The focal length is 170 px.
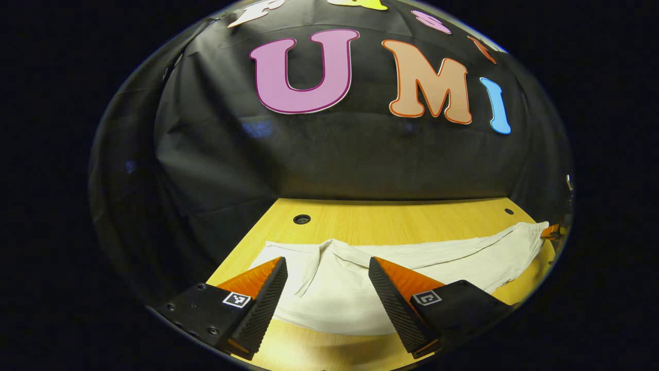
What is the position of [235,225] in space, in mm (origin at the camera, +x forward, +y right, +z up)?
(608, -400, -177)

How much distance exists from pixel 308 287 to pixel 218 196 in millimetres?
518

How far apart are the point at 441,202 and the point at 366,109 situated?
0.497 metres

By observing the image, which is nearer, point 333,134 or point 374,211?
point 333,134

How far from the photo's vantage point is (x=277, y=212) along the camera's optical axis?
1.849 ft

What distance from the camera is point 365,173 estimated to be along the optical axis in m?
0.512

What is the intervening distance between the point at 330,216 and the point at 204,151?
0.523 m

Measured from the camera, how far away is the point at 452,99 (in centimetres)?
33.2

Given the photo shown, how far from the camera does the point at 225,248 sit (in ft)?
2.062

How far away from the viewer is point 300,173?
539 mm

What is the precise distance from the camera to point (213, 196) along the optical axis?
529 mm

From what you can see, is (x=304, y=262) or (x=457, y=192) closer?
(x=304, y=262)

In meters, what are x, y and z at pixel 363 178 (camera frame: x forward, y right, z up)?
(0.523, 0.112, 0.037)

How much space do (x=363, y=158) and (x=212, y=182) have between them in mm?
546

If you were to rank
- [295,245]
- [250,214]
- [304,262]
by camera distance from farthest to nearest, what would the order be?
[250,214], [295,245], [304,262]

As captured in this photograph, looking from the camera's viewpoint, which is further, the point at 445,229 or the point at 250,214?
the point at 250,214

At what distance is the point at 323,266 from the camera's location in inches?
11.88

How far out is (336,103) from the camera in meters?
0.390

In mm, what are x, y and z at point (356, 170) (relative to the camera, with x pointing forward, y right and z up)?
(509, 84, 64)

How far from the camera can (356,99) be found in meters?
0.377

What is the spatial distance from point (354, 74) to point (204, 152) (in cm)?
56.1

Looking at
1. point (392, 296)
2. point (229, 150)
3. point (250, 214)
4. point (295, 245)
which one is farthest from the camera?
point (250, 214)

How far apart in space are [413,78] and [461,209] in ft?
1.790
